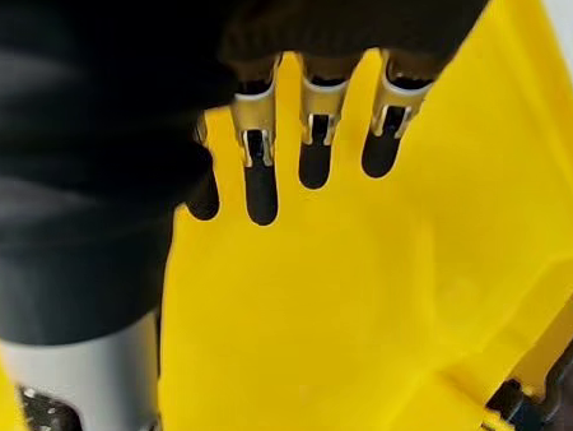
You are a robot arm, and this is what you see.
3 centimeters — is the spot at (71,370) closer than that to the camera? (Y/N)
N

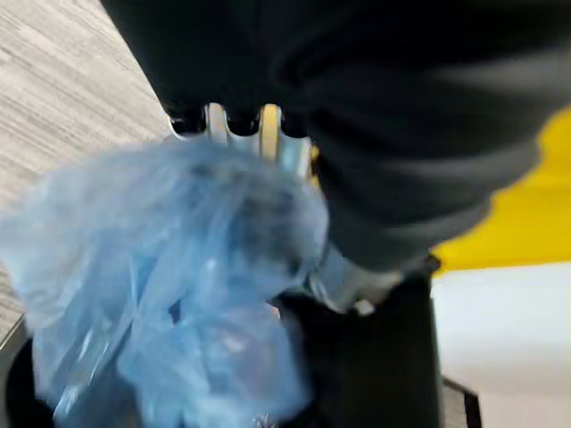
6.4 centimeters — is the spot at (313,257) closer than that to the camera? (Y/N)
N

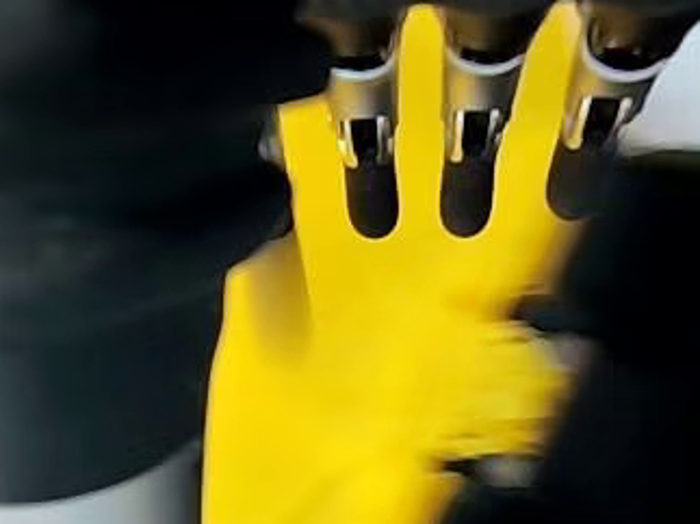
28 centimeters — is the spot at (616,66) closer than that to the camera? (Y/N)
Y

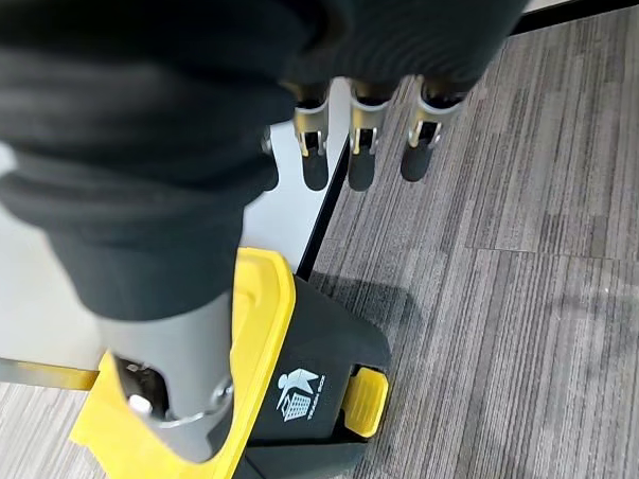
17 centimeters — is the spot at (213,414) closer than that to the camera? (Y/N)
Y

